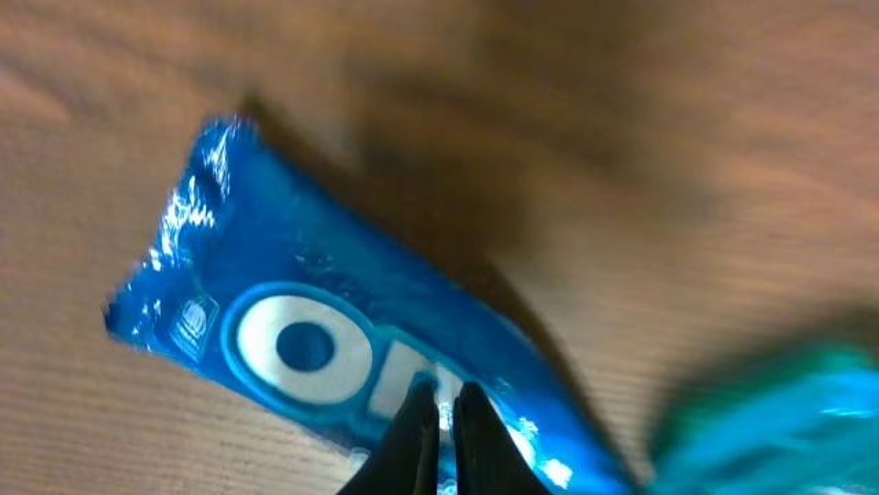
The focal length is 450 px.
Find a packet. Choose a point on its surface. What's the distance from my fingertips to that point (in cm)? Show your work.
Where the fingertips would meet: at (437, 406), depth ≈ 9.5 cm
Packet: at (276, 296), depth ≈ 10.6 cm
Ahead = object depth - fingertip depth = 10.6 - 9.5 = 1.1 cm
Right of the fingertips ≈ -3.8 cm
Down from the fingertips ≈ -2.2 cm
Straight-line distance = √(ahead² + right² + down²) = √(1.1² + (-3.8)² + (-2.2)²) = 4.5 cm
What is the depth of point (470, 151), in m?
0.121
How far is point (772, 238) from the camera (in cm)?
12.5
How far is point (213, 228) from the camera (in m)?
0.106
